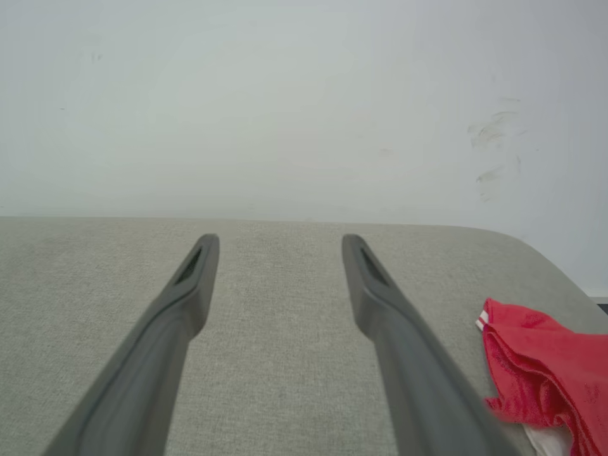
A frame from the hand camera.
- Is point x=384, y=180 at less than 1000 mm from the camera?
- yep
- Taking depth into account, what's the distance between point x=311, y=425 and point x=406, y=439? [mm] No need to be exact. Reply in plain English.
- Just about 190 mm.
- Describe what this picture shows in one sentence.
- Two dark gripper fingers reach over a mostly bare grey surface in front of a pale wall, with a crumpled red cloth at the lower right.
- What's the distance to the garment @ x=574, y=380 from the camera position? [mm] No need to be exact. Reply in plain English.
- Somewhere near 219 mm.
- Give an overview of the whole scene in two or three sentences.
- A flat grey surface with a rounded far corner on the right stretches out in front of a plain, pale wall. A crumpled piece of red fabric with some white parts lies at the right edge, partly out of view. Two dark grey gripper fingers extend up from the bottom of the picture, with nothing held between them.
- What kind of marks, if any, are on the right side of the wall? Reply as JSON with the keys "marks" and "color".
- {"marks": "smudges or scuffs", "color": "brownish grey"}
